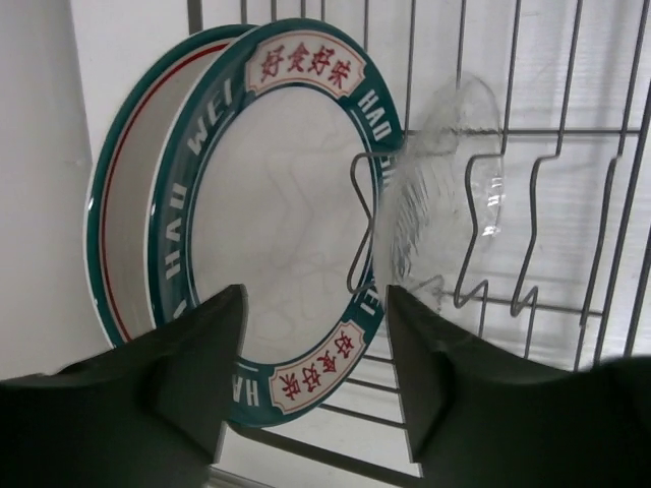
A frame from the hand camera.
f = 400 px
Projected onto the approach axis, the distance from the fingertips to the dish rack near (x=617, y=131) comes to 5 in.
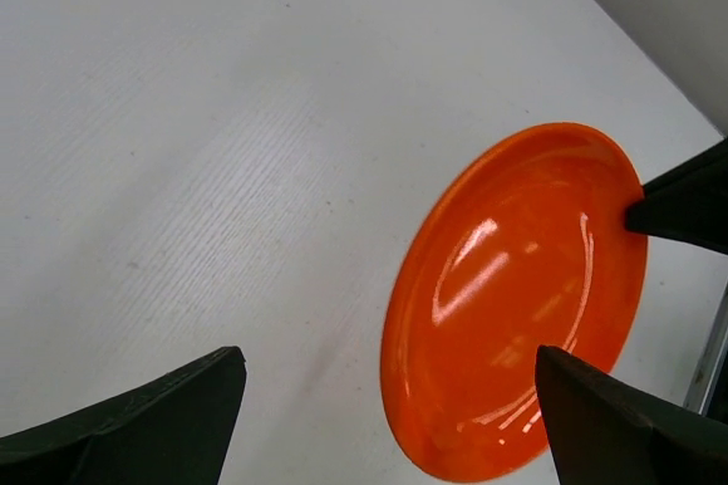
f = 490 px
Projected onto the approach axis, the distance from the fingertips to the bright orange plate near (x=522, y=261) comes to 2 in.
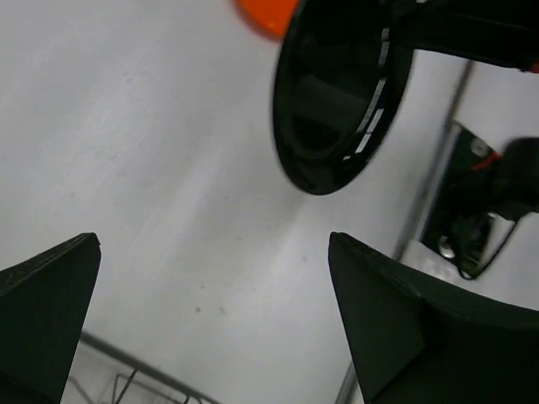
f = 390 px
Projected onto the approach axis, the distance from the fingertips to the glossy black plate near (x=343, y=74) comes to 6 in.
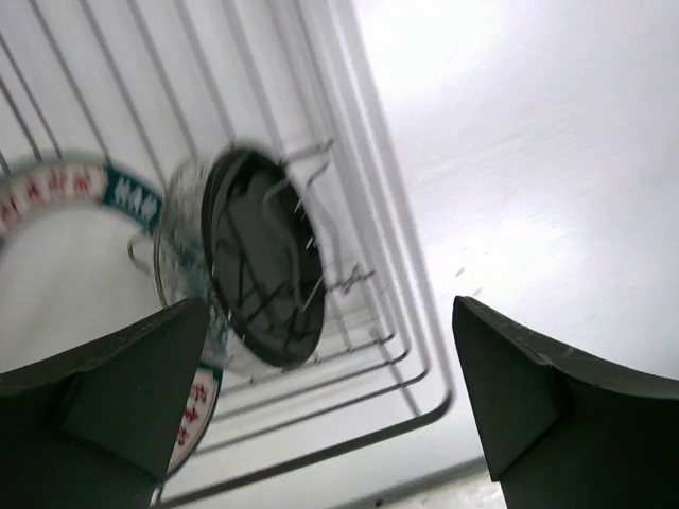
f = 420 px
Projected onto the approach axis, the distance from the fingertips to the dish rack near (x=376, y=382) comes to 3 in.
